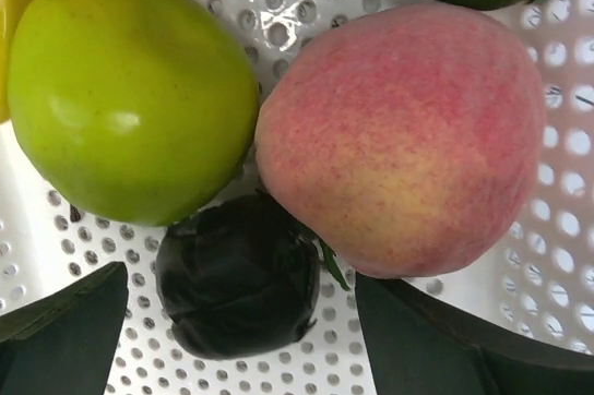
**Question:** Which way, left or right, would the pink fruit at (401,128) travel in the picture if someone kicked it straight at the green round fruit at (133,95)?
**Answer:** left

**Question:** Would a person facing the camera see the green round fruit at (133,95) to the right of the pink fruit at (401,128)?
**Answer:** yes

